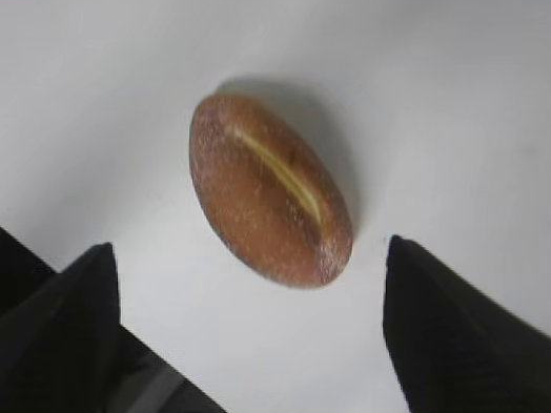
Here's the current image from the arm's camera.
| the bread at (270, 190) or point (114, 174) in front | bread at (270, 190) |
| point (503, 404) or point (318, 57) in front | point (503, 404) |
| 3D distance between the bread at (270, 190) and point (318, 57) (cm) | 8.9 |
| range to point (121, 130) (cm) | 30.1 |
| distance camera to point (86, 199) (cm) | 31.4 |
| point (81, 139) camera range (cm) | 30.5 |
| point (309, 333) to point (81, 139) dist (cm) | 18.0 |
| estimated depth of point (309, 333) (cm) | 31.7 |
